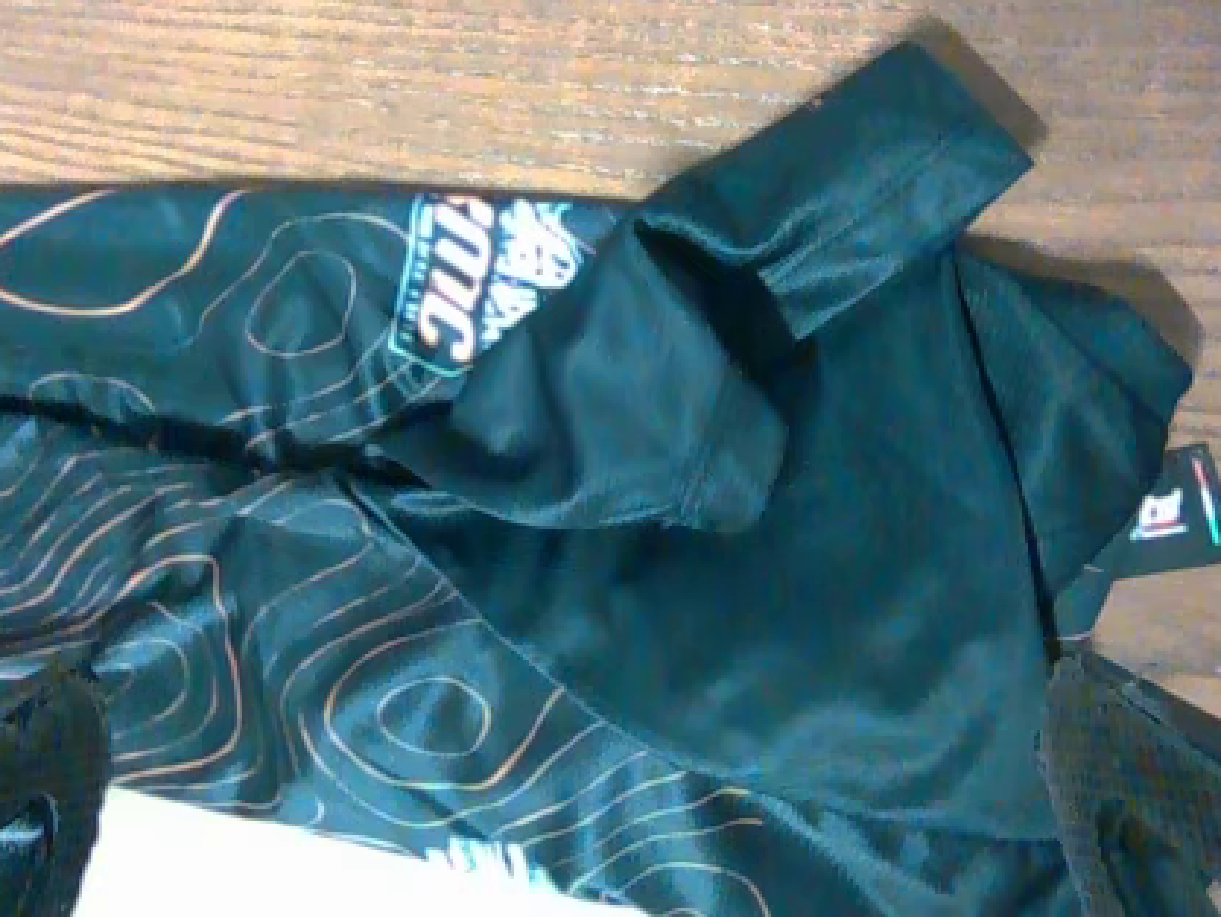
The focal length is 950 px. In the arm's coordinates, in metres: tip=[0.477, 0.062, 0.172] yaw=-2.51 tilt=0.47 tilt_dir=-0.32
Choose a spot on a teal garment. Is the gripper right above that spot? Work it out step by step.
Teal garment: at (547, 518)
Going straight down, the gripper lands at: (739, 497)
Offset right in the picture ≈ -0.048 m
Offset up in the picture ≈ -0.007 m
Picture right, in the arm's axes = (cos(yaw), sin(yaw)) = (cos(-2.51), sin(-2.51)) = (-0.807, -0.590)
Picture up, in the arm's axes = (-sin(yaw), cos(yaw)) = (0.590, -0.807)
Move = offset right × picture right + offset up × picture up = -0.048 × (-0.807, -0.590) + (-0.007) × (0.590, -0.807) = (0.035, 0.034) m
Goal = tip + move = (0.477, 0.062) + (0.035, 0.034) = (0.512, 0.096) m
Distance to move = √(0.035² + 0.034²) = 0.049 m
Lined up (within 0.02 m)? 0.049 ≥ 0.02, so no
